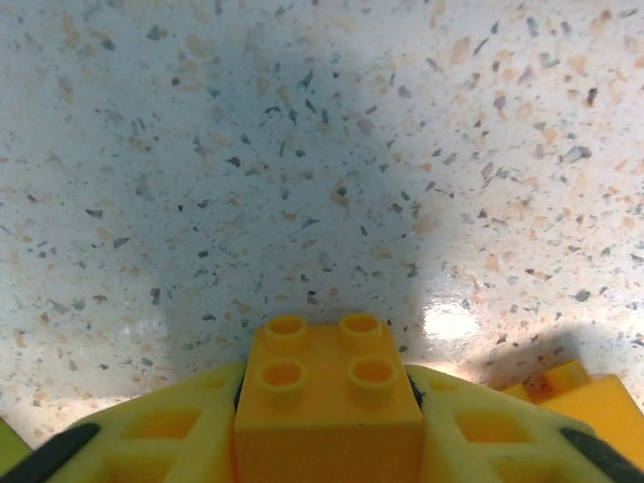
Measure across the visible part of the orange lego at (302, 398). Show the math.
Actual span ≈ 3.1 cm
Edges: (240, 398), (414, 398)
Span in pixels = 414 - 240 = 174 px
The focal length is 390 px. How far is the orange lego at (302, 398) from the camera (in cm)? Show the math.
Distance from the camera = focal length · actual span / span in pixels = 390 · 3.1 / 174 = 6.9 cm
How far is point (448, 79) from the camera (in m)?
0.078
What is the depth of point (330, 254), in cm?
8.8
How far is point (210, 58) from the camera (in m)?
0.073
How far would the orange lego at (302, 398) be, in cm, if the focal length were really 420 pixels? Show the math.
Distance from the camera = focal length · actual span / span in pixels = 420 · 3.1 / 174 = 7.5 cm
